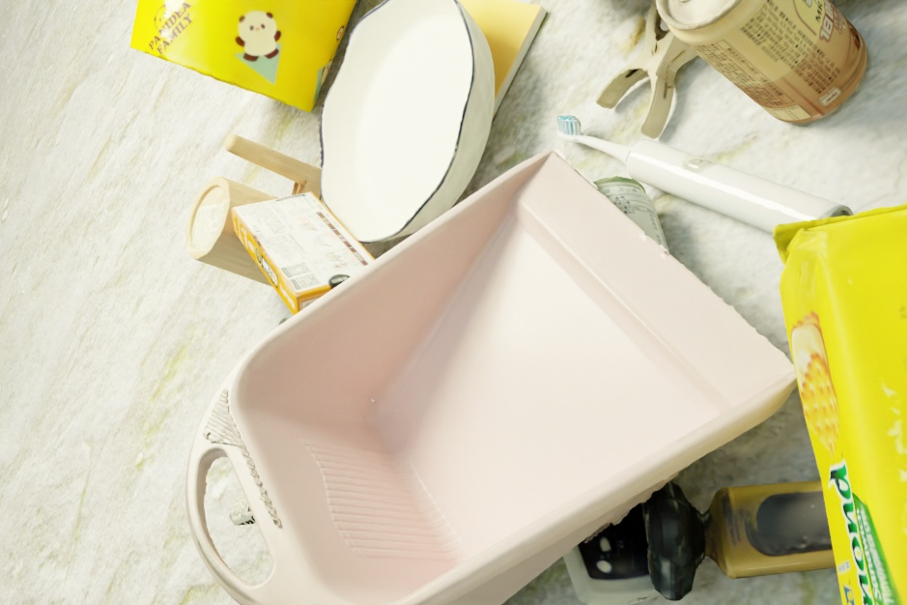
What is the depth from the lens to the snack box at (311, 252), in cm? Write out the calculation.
Edge pixels: (233, 207), (304, 307)
Real size across the line of sight ~ 9.9 cm
Apparent size = sqrt((304 - 233)**2 + (307 - 207)**2) = 123 px
Focal length ~ 890 px
Depth = focal length * real size / apparent size = 890 * 9.9 / 123 = 71.6 cm
